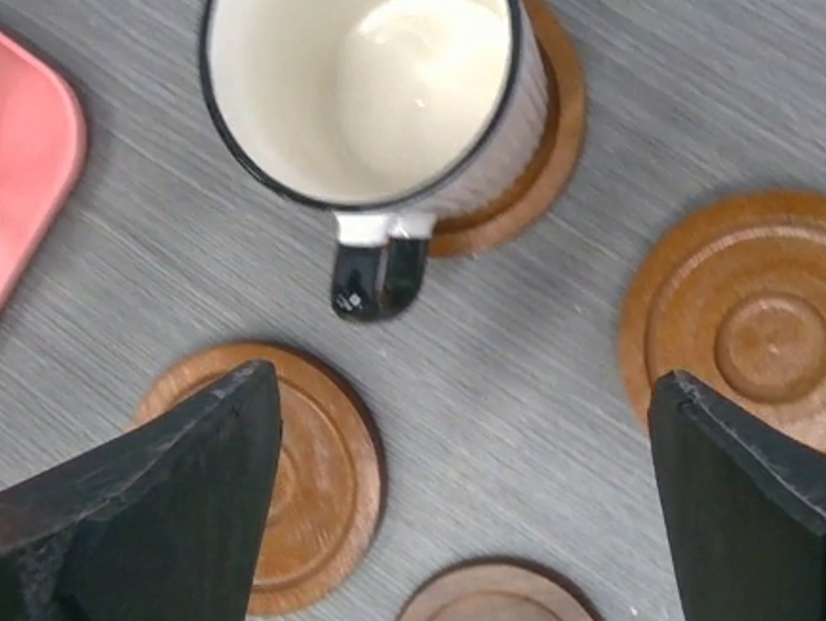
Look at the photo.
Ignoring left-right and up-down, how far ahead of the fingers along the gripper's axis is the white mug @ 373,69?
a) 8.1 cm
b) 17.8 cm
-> b)
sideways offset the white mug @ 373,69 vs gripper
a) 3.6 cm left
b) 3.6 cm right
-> a)
